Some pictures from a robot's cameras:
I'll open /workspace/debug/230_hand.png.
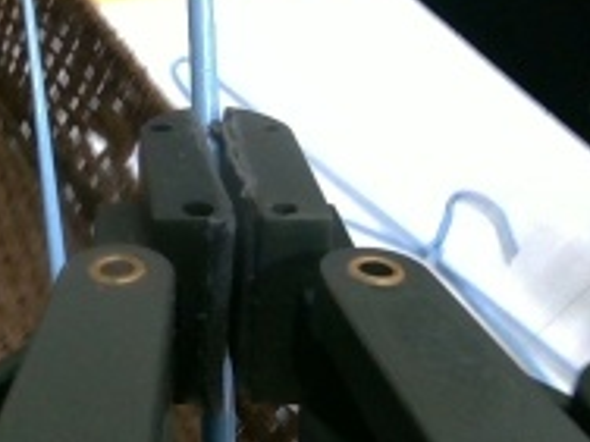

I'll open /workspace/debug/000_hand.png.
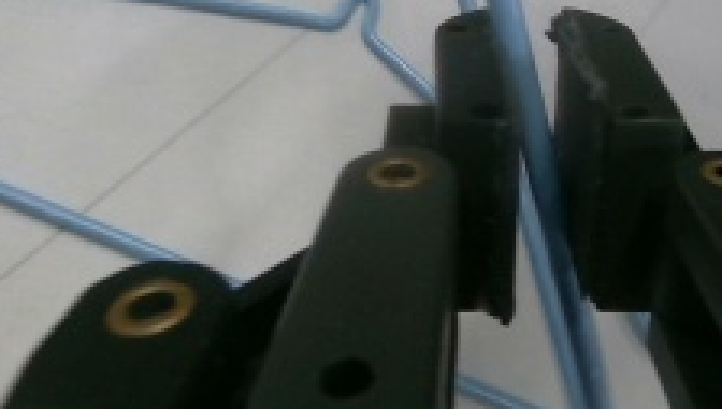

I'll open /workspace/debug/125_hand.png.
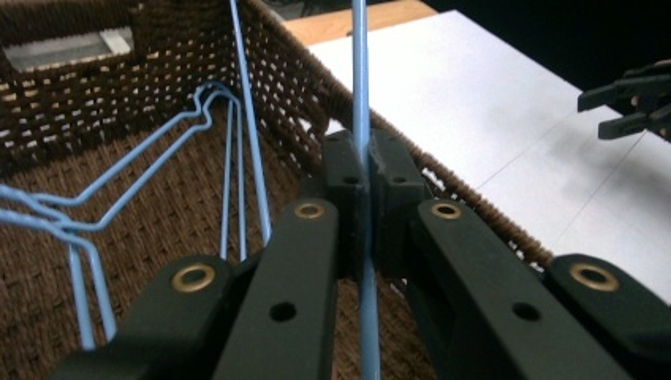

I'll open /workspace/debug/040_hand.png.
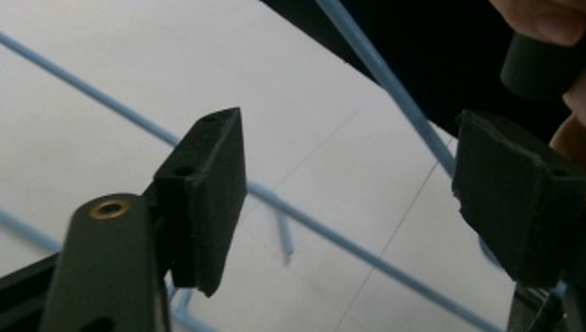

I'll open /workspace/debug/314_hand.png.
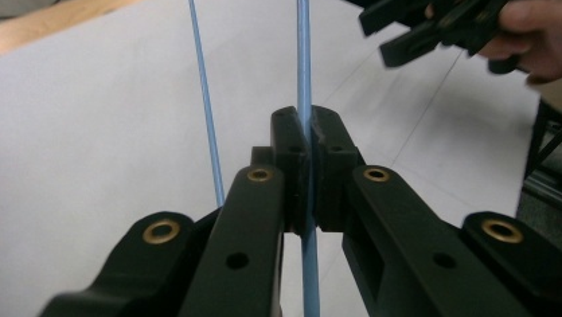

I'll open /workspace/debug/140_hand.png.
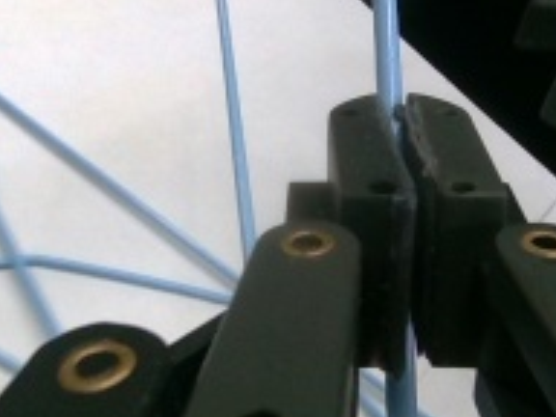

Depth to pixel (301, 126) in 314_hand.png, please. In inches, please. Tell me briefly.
The photo places pixel (301, 126) in 314_hand.png at a depth of 4.0in.

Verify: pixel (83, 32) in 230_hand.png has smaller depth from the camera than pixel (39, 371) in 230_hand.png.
No.

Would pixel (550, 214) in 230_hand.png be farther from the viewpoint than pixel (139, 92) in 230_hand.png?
Yes.

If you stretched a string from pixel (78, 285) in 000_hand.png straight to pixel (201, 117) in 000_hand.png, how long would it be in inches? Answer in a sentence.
Measured point to point, pixel (78, 285) in 000_hand.png and pixel (201, 117) in 000_hand.png are 2.3in apart.

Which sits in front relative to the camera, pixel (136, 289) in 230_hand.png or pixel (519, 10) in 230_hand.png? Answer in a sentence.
Of pixel (136, 289) in 230_hand.png and pixel (519, 10) in 230_hand.png, the lower depth value goes to pixel (136, 289) in 230_hand.png.

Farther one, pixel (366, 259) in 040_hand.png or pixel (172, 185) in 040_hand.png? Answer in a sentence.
Comparing pixel (366, 259) in 040_hand.png with pixel (172, 185) in 040_hand.png, the object at greater depth is pixel (366, 259) in 040_hand.png.

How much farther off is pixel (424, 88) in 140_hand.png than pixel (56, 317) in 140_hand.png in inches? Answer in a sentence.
Along the depth axis, pixel (424, 88) in 140_hand.png lies beyond pixel (56, 317) in 140_hand.png by 9.3in.

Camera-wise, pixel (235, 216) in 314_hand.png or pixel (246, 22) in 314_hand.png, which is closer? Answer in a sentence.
Of pixel (235, 216) in 314_hand.png and pixel (246, 22) in 314_hand.png, the camera is closer to pixel (235, 216) in 314_hand.png.

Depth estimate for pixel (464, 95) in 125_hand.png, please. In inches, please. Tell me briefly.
The z-distance from the camera to pixel (464, 95) in 125_hand.png is 19.3in.

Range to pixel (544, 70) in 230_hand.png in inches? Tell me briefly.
The z-distance from the camera to pixel (544, 70) in 230_hand.png is 47.0in.

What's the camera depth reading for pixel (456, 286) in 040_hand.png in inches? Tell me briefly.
The depth at pixel (456, 286) in 040_hand.png is 11.2in.

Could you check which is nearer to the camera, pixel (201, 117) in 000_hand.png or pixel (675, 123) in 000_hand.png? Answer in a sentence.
Weighing pixel (201, 117) in 000_hand.png against pixel (675, 123) in 000_hand.png for camera distance, the nearer is pixel (675, 123) in 000_hand.png.

